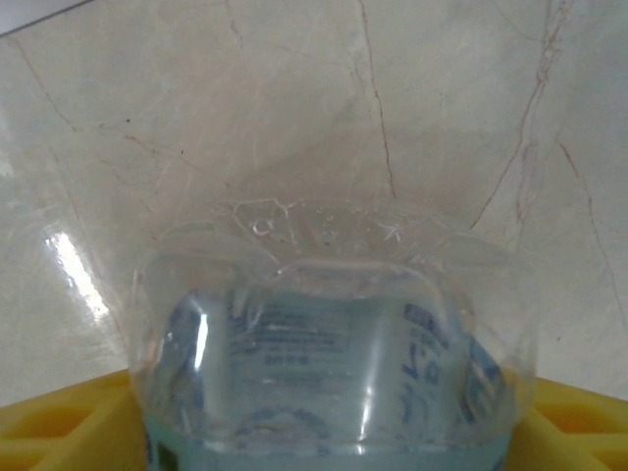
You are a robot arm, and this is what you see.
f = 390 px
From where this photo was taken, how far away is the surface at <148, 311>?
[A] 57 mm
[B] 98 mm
[B]
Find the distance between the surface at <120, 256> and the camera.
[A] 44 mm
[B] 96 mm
[B]
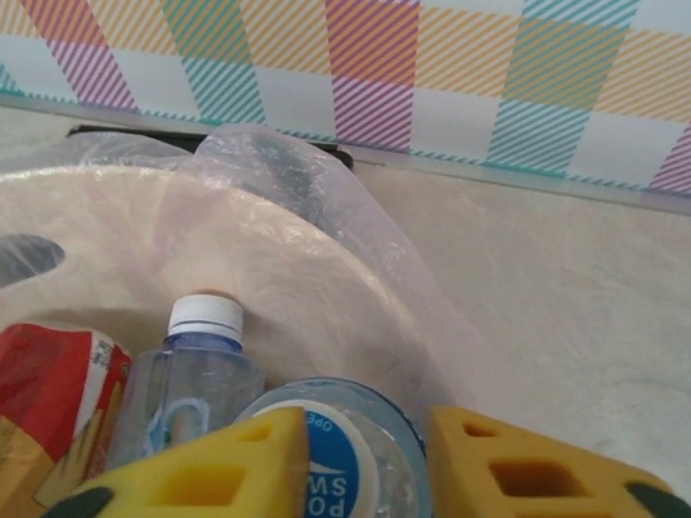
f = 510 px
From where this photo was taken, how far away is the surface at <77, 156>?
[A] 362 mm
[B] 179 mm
[B]
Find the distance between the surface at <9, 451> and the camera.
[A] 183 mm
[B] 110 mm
[A]
